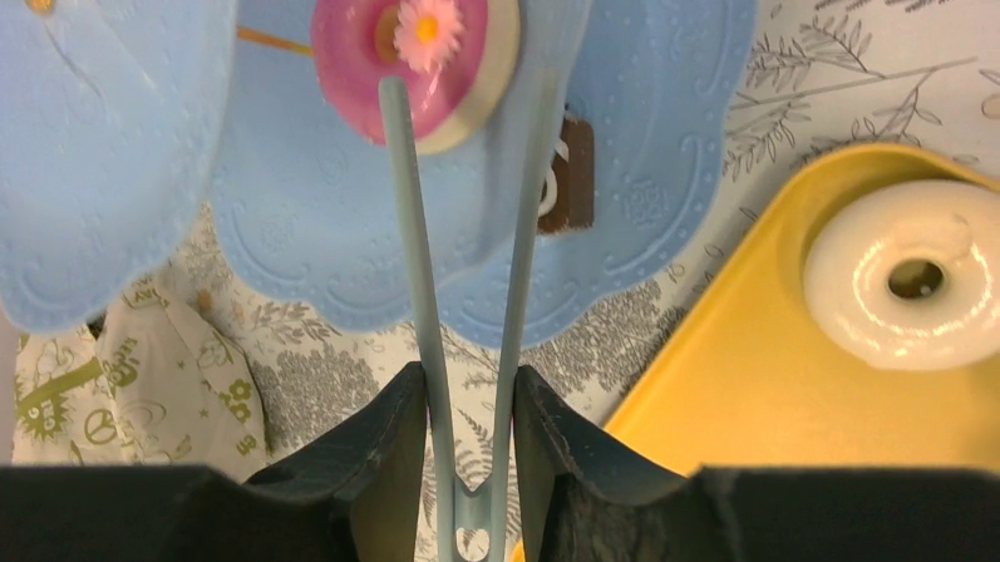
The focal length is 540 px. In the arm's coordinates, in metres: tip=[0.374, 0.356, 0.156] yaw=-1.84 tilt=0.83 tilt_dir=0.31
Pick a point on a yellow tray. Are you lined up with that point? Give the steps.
Yellow tray: pixel (754, 395)
Where the gripper would land if it went straight down: (614, 297)
Error right in the picture ≈ 0.063 m
Error up in the picture ≈ -0.043 m
Picture right, in the arm's axes = (cos(yaw), sin(yaw)) = (cos(-1.84), sin(-1.84)) = (-0.266, -0.964)
Picture up, in the arm's axes = (-sin(yaw), cos(yaw)) = (0.964, -0.266)
Move = error right * picture right + error up * picture up = 0.063 * (-0.266, -0.964) + (-0.043) * (0.964, -0.266) = (-0.058, -0.049) m
Target = tip + move = (0.374, 0.356) + (-0.058, -0.049) = (0.316, 0.307) m
Distance to move = sqrt((-0.058)^2 + (-0.049)^2) = 0.076 m
Lined up (within 0.02 m)? 0.076 >= 0.02, so no
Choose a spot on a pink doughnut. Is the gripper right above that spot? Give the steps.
Pink doughnut: pixel (454, 93)
Where the gripper would land if it went straight down: (614, 297)
Error right in the picture ≈ -0.015 m
Error up in the picture ≈ 0.077 m
Picture right, in the arm's axes = (cos(yaw), sin(yaw)) = (cos(-1.84), sin(-1.84)) = (-0.266, -0.964)
Picture up, in the arm's axes = (-sin(yaw), cos(yaw)) = (0.964, -0.266)
Move = error right * picture right + error up * picture up = -0.015 * (-0.266, -0.964) + 0.077 * (0.964, -0.266) = (0.078, -0.006) m
Target = tip + move = (0.374, 0.356) + (0.078, -0.006) = (0.452, 0.350) m
Distance to move = sqrt(0.078^2 + (-0.006)^2) = 0.078 m
Lined up (within 0.02 m)? 0.078 >= 0.02, so no
